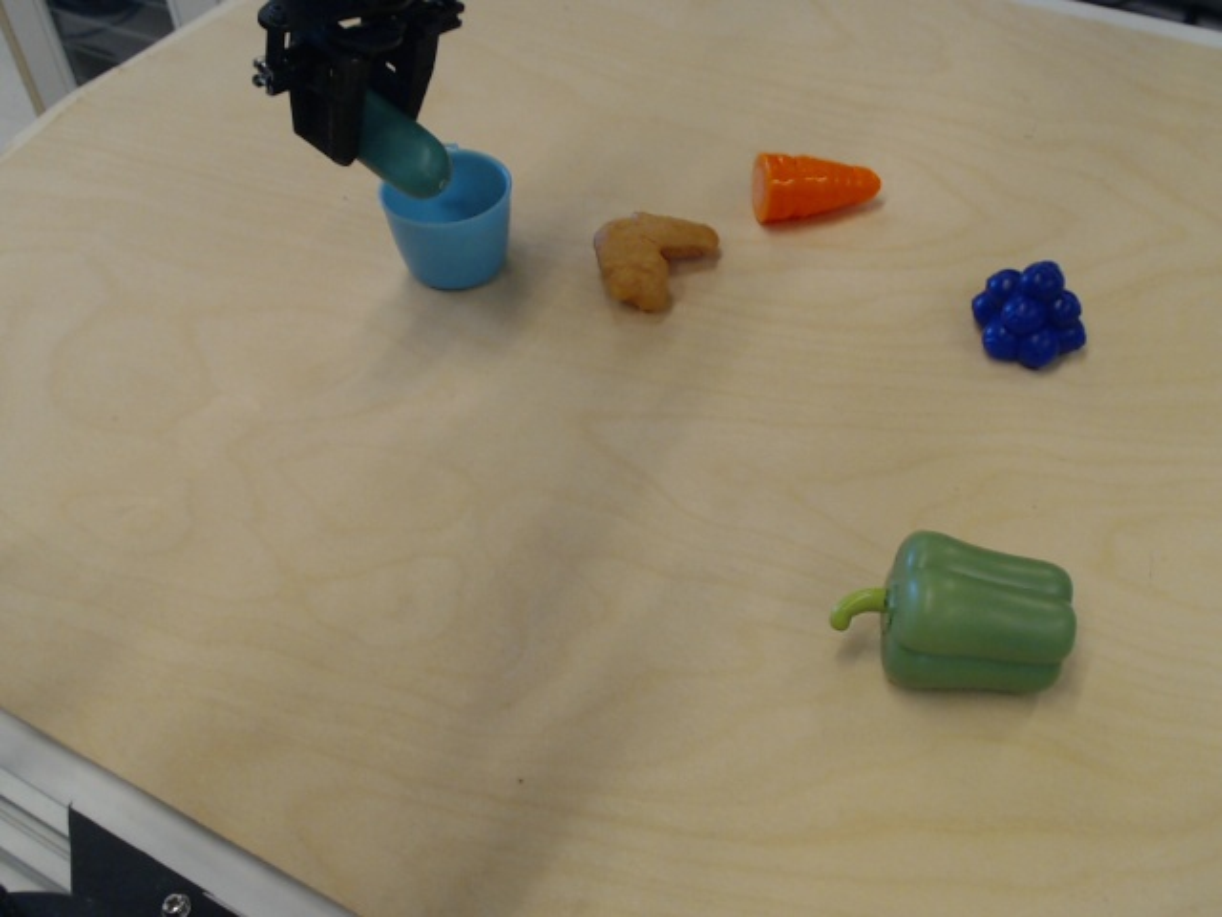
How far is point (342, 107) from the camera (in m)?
0.43
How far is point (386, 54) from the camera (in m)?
0.45
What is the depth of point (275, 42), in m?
0.40
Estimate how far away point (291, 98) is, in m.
0.44
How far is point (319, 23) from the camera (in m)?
0.40
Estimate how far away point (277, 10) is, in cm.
39.3
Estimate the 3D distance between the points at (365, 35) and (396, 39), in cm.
1.5
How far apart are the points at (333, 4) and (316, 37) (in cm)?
1.3
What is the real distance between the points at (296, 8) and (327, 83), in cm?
2.9
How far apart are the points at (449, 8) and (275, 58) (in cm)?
9.1
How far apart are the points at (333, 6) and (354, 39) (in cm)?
2.4
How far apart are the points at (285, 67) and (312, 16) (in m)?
0.02
